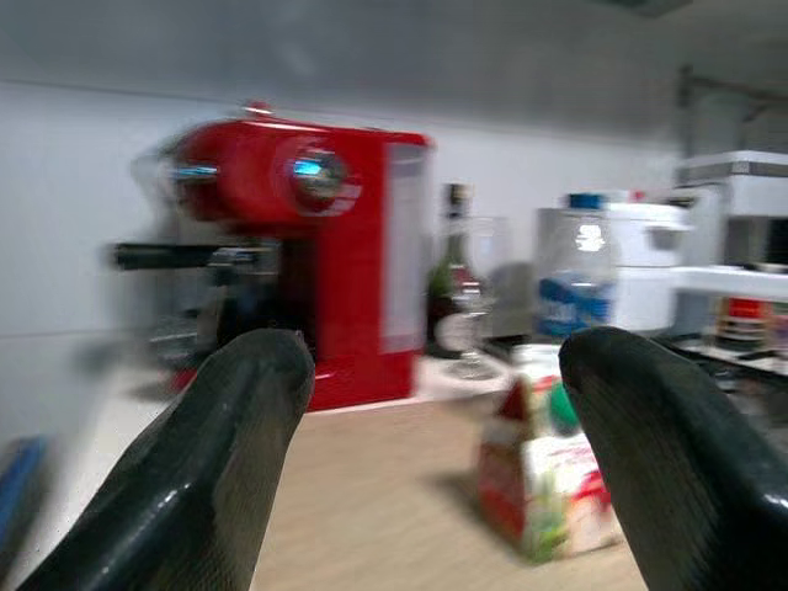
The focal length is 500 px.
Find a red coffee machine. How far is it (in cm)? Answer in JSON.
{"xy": [313, 206], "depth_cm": 45.7}
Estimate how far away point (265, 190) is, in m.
0.436
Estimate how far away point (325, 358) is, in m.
0.493
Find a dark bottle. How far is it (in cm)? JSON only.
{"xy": [447, 323], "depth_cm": 65.8}
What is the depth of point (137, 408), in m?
0.479
